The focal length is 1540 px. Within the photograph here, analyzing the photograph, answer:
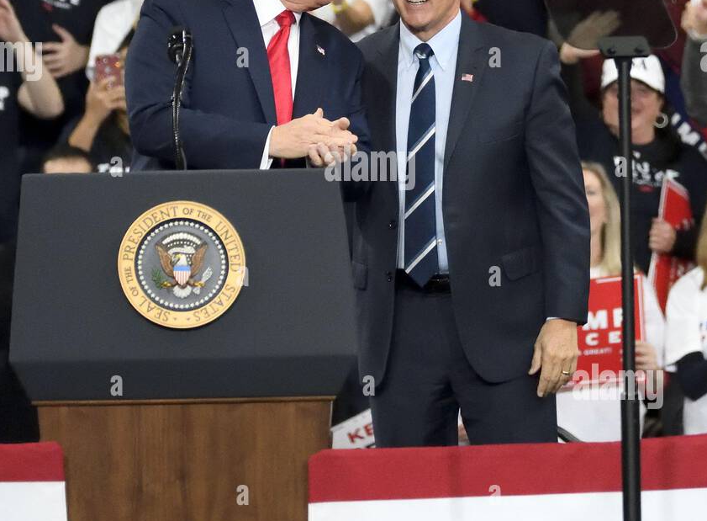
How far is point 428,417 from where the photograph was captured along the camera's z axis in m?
3.11

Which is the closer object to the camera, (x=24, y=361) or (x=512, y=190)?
(x=24, y=361)

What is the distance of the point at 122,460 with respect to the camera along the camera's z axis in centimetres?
234

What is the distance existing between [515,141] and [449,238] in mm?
242

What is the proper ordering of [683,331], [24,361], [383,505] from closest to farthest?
[24,361] < [383,505] < [683,331]

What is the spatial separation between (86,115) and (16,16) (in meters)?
0.47

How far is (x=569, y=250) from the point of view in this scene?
3.05m

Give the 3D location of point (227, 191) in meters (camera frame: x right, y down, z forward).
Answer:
(-0.19, -0.10, 2.33)

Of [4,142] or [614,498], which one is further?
[4,142]

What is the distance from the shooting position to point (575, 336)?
3.04 meters

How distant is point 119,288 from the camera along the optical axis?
231cm

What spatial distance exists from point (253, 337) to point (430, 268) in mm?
869

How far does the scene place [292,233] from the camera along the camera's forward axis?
233cm

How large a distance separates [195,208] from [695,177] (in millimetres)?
3418

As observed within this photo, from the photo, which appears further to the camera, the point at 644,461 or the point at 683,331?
the point at 683,331

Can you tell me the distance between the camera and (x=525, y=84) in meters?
3.13

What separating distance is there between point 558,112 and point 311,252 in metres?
0.97

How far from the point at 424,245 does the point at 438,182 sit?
133 mm

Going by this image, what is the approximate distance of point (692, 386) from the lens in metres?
5.02

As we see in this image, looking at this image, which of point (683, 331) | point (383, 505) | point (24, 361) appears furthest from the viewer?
point (683, 331)

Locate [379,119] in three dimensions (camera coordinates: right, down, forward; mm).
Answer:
(54, -289, 3175)

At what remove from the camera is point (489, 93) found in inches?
123

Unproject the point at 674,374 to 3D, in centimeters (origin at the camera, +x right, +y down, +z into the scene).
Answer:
(106, 38, 512)
